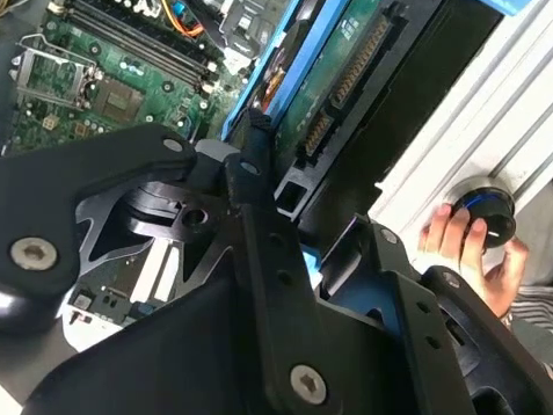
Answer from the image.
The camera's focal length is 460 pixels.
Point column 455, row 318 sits 111 millimeters from the camera.
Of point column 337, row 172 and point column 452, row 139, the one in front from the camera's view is point column 337, row 172.
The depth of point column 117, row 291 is 422 millimeters.
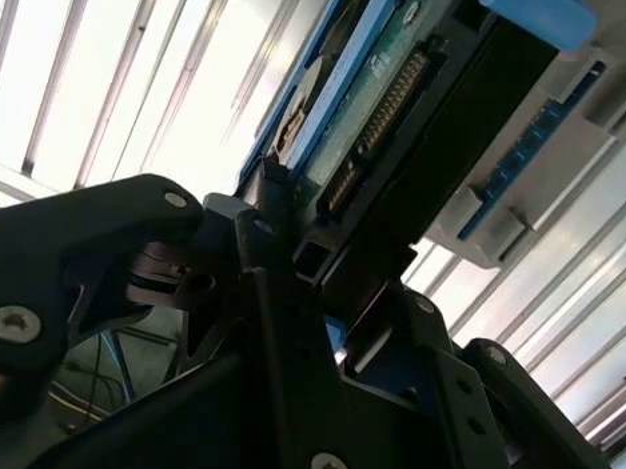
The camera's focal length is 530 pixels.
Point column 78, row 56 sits 351 millimeters from the camera.
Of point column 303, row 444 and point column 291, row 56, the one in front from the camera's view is point column 303, row 444.
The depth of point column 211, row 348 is 98 millimeters.
